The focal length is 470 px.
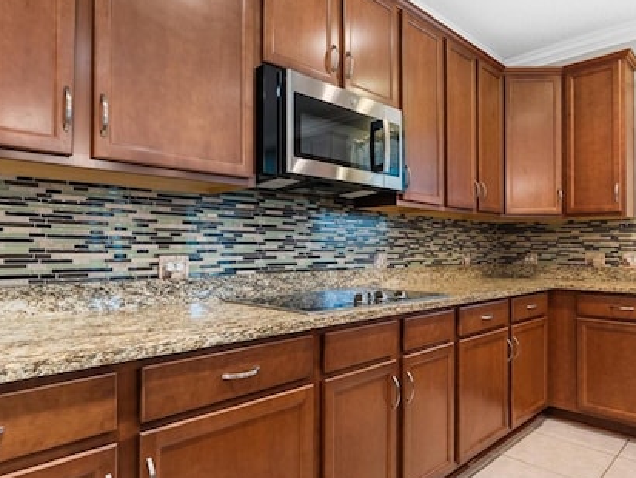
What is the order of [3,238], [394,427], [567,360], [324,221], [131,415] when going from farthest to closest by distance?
[567,360] > [324,221] > [394,427] > [3,238] > [131,415]

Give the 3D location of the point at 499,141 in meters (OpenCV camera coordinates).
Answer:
(1.21, -0.65, 3.17)

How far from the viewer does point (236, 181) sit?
166 cm

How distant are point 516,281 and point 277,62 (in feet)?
7.52

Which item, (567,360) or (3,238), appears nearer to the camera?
(3,238)

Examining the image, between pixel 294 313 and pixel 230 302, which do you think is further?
pixel 230 302

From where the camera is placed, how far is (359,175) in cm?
198

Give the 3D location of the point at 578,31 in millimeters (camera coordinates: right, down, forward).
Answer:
(1740, -1386, 3172)

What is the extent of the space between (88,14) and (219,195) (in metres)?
0.82

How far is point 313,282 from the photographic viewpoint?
2.33m

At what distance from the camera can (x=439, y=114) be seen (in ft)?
8.71

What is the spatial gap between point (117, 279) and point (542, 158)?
2771mm

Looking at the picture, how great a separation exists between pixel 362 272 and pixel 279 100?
3.91 ft

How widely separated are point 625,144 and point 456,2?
1.40 m

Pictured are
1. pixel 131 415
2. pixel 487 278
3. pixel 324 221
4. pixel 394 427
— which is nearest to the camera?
pixel 131 415

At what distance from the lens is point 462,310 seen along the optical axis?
7.14 ft

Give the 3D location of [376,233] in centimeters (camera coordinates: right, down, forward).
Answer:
(34, -3, 275)

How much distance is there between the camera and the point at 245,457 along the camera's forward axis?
1296 mm

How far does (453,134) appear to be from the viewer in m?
2.77

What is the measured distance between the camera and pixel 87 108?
4.26ft

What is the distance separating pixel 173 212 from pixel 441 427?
144cm

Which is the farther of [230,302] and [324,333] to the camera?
[230,302]

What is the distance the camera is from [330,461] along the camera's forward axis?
1.53 metres
